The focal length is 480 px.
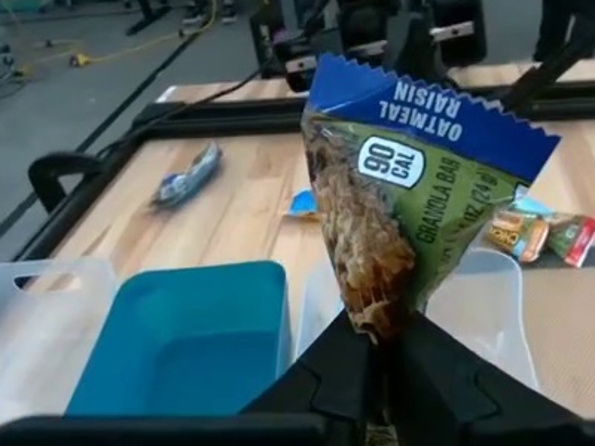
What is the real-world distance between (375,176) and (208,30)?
4413mm

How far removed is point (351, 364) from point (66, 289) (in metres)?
0.478

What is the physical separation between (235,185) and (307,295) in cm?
21.3

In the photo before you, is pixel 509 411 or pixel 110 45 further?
pixel 110 45

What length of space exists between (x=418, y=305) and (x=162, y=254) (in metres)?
0.446

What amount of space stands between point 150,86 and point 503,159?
11.897 feet

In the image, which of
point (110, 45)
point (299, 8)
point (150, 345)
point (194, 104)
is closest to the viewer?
point (150, 345)

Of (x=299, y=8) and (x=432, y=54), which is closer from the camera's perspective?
(x=432, y=54)

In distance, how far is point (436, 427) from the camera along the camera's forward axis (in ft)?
0.217

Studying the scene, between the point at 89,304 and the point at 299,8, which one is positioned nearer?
the point at 89,304

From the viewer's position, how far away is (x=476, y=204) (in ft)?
0.282

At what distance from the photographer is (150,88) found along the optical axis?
3412 mm

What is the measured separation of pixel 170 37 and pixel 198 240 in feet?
13.520

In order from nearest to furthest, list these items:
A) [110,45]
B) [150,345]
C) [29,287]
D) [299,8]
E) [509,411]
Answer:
1. [509,411]
2. [150,345]
3. [29,287]
4. [299,8]
5. [110,45]

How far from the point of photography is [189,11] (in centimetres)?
467.0

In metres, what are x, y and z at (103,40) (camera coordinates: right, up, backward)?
(-1.644, 1.550, -4.302)

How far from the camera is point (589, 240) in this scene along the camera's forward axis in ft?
1.264

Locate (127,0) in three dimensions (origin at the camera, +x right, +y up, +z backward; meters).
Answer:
(-1.687, 2.216, -5.031)

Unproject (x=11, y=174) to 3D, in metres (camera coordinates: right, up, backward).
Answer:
(-1.532, 0.256, -2.718)

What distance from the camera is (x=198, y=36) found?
4.126 metres

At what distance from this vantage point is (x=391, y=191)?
90mm

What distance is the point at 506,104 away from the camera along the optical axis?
59.4 centimetres

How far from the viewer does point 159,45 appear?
4.112 metres
